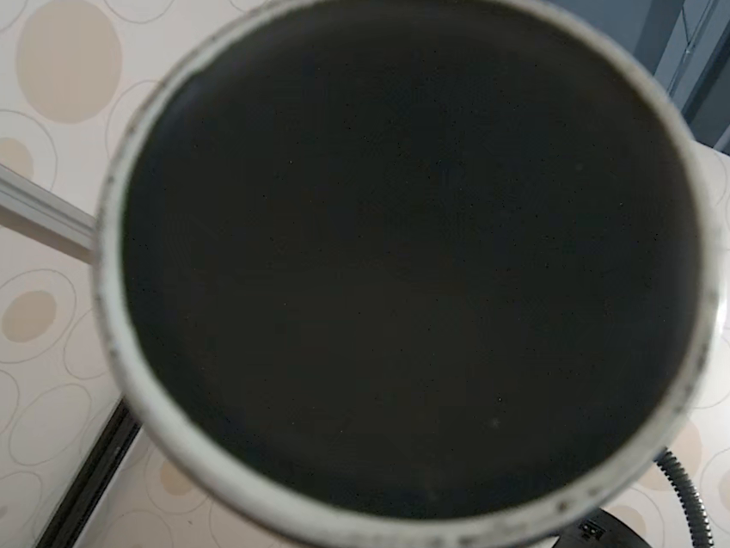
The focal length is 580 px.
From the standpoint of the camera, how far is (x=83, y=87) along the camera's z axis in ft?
2.051

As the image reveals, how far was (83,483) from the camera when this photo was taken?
0.828 meters

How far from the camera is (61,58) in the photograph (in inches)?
23.47

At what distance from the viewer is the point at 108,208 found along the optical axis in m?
0.089

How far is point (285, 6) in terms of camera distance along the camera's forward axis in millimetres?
99

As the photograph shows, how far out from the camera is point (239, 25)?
9.8cm

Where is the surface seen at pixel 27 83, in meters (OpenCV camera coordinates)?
(-0.285, -0.149, 0.578)

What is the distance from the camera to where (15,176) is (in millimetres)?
565

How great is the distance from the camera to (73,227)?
0.639m

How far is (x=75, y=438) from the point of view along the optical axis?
0.802 metres
